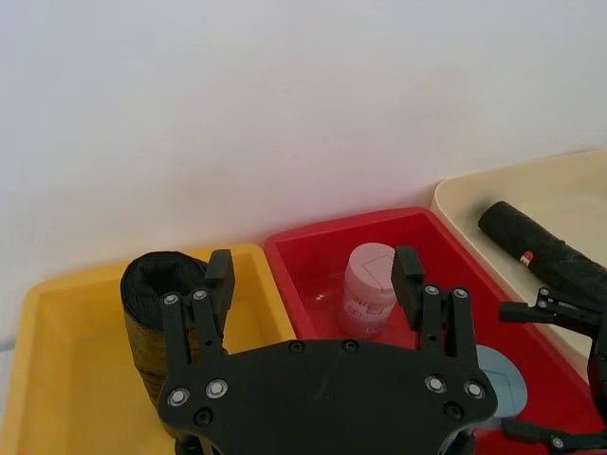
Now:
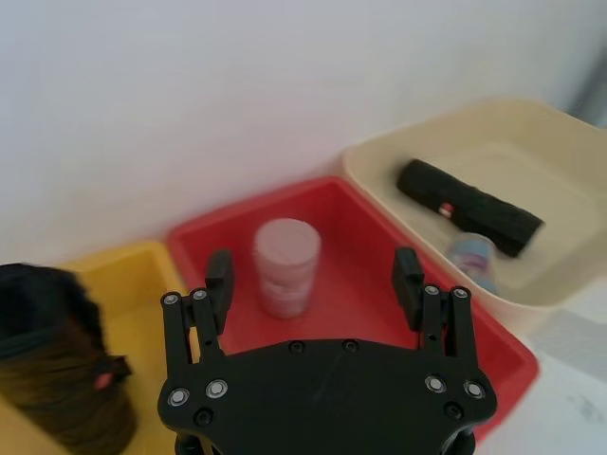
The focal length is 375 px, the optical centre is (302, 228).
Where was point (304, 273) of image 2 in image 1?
[390, 298]
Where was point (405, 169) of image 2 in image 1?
[490, 209]
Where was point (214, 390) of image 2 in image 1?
on the gripper
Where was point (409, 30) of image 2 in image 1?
[520, 77]
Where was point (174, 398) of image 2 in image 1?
on the gripper
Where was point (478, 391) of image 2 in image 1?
on the gripper
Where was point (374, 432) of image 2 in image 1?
on the gripper
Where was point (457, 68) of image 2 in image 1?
[561, 117]
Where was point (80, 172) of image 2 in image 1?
[213, 178]
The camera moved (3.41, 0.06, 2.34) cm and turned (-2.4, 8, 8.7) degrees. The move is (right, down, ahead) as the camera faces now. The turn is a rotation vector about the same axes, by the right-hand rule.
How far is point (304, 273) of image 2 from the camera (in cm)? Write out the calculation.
Match in image 1: (390, 298)
Lens distortion: small
Without the rotation = (390, 298) rotated by (2.4, -8, -8.7) degrees = (344, 271)
Shift in x = 344 - 304 = 40 px
Pixels from centre = 344 - 302 = 42 px
Depth = (focal length × move right - pixels from centre × move ahead) / shift = (375 × 3.41 - 42 × 2.34) / 40 = (1278.75 - 98.28) / 40 = 1180.47 / 40 = 29.5 cm
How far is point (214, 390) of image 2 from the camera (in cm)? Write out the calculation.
Match in image 1: it moves with the camera, so can't triangulate
Depth ≈ 10.1 cm
